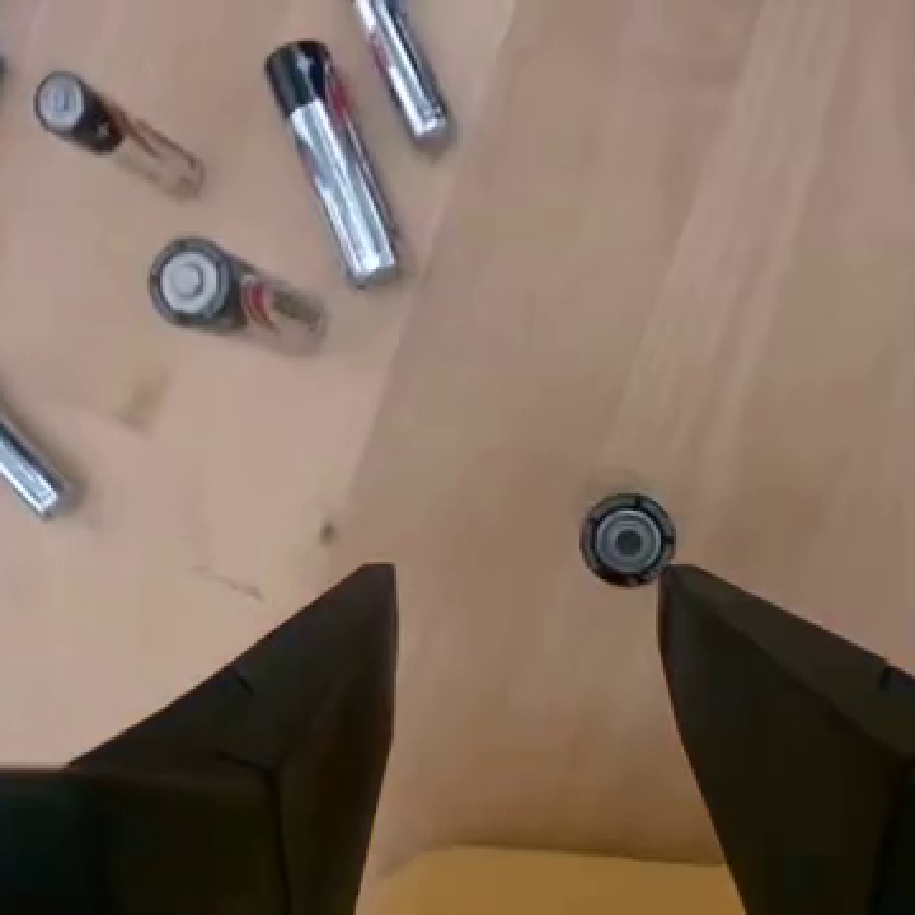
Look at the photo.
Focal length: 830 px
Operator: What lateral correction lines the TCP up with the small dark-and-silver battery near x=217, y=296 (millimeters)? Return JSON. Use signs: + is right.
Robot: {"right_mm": -49}
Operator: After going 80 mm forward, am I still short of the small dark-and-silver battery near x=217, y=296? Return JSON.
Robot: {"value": false}
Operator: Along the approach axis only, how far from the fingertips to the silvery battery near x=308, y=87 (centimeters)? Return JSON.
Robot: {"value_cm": 8}
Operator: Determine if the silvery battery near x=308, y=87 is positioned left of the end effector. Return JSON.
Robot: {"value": true}
